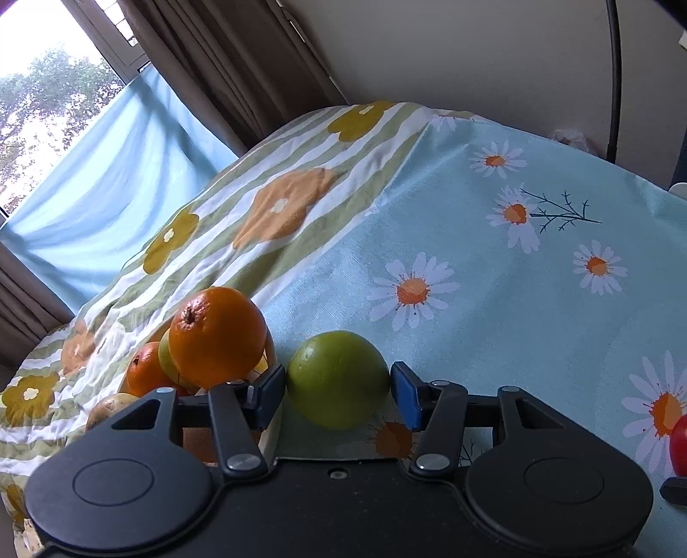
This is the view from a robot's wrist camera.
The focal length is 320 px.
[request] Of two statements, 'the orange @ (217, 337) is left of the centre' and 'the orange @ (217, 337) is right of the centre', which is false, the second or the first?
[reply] The second
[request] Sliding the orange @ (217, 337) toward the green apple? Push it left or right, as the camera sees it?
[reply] Right
